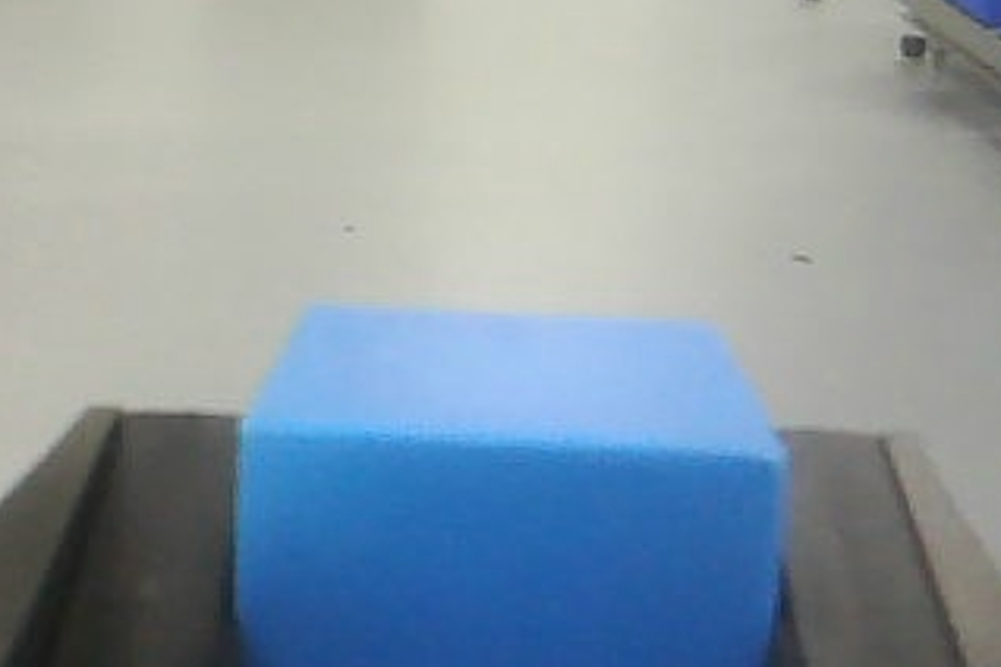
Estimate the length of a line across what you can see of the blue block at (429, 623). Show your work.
Actual size ≈ 3.3 cm
Opposite edges: (239, 615), (768, 638)
Size in pixels = √((768 - 239)² + (638 - 615)²) = 529 px
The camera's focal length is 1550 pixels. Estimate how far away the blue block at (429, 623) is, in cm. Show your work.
Depth = focal length · actual size / size in pixels = 1550 · 3.3 / 529 = 9.7 cm
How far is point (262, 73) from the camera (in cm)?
321.7
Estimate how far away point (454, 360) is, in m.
0.104
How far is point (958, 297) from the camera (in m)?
2.289
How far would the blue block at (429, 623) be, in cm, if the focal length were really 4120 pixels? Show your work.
Depth = focal length · actual size / size in pixels = 4120 · 3.3 / 529 = 25.7 cm
